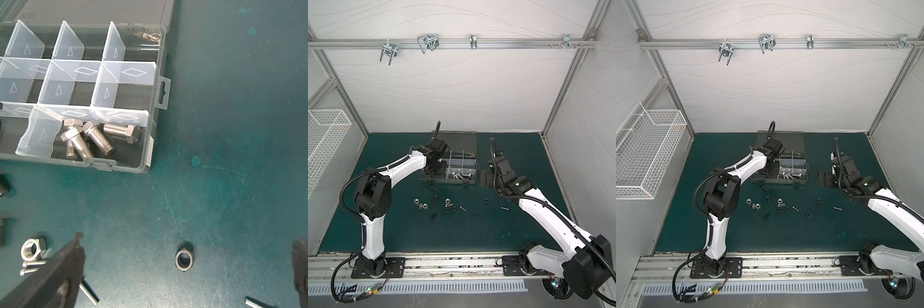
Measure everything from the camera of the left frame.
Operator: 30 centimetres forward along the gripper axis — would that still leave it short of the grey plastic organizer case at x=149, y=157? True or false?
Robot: false
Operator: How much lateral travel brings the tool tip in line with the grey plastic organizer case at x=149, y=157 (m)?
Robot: For the grey plastic organizer case at x=149, y=157: 0.045 metres to the left.
